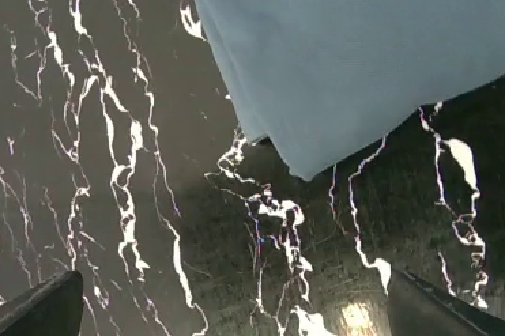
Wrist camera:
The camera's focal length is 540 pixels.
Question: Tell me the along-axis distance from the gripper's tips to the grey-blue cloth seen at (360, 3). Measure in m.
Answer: 0.159 m

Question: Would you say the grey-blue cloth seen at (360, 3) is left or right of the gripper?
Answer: right

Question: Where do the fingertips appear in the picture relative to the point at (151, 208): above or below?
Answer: below

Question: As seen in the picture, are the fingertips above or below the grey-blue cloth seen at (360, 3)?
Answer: below

